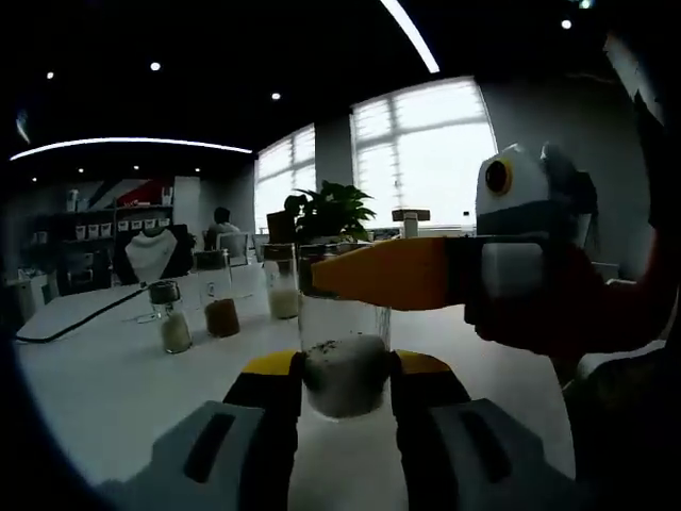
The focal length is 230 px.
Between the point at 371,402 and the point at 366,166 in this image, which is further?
the point at 366,166

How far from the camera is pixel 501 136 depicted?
159.7 cm

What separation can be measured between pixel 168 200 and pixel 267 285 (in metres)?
4.912

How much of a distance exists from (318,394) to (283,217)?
895mm

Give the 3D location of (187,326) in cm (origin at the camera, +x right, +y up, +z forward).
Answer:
(-21.5, -9.6, 23.2)

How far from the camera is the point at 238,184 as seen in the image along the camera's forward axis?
14.183 ft

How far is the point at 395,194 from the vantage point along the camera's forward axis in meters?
2.427

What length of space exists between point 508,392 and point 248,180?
4.812 meters

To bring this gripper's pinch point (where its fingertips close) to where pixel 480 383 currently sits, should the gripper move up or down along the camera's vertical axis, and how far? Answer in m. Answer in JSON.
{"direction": "down", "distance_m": 0.061}

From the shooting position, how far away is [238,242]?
2.408 m

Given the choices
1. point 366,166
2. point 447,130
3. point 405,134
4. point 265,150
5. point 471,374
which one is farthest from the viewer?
point 265,150

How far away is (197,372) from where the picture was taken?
0.173 meters

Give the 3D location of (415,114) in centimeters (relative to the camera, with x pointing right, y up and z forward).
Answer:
(77.7, 161.9, 213.5)

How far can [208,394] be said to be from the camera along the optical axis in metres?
0.143

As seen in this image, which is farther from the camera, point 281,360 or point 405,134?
point 405,134

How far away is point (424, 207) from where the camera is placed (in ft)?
7.385

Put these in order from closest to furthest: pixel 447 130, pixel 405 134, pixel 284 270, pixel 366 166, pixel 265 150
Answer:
pixel 284 270
pixel 447 130
pixel 405 134
pixel 366 166
pixel 265 150

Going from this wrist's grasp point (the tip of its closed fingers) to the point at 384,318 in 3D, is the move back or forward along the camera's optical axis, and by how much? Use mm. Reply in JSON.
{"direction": "back", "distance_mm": 31}

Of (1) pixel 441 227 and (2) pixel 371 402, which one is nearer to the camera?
(2) pixel 371 402

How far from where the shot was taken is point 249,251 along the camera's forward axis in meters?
2.623

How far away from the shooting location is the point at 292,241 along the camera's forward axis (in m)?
0.890

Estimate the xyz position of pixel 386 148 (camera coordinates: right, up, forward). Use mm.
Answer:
(456, 1256, 2413)

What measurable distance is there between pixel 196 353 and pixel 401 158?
8.422 feet

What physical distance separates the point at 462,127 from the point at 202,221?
202.30 inches

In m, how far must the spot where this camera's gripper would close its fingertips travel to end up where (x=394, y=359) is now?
0.035

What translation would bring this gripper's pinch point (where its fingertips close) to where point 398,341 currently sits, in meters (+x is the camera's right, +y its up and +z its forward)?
(0.064, -0.055, 0.131)

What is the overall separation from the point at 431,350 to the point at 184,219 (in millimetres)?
5211
